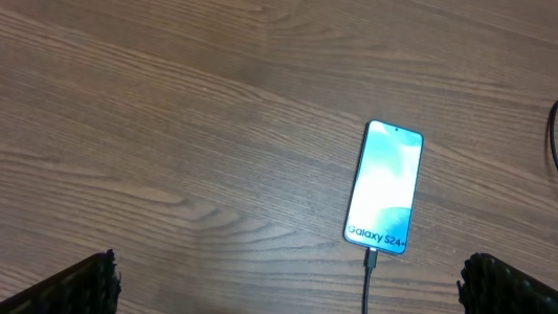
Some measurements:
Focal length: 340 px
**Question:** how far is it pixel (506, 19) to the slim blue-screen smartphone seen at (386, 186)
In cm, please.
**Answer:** 34.5 centimeters

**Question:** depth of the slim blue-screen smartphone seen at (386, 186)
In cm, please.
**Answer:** 41.6 centimeters

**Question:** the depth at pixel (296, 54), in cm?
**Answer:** 46.0 centimeters

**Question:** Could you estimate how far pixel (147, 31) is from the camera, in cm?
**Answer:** 44.6 centimeters

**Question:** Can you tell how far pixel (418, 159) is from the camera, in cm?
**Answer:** 42.8 centimeters

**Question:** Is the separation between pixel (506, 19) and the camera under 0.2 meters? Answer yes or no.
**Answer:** No

